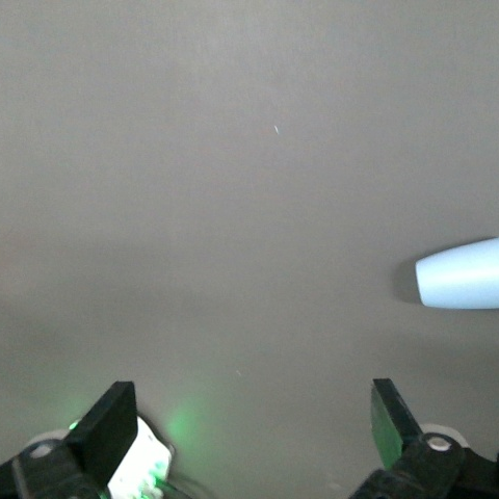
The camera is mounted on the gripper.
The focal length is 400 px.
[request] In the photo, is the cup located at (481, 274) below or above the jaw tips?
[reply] above
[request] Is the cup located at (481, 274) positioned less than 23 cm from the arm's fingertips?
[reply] no
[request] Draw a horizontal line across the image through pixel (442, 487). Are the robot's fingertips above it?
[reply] yes
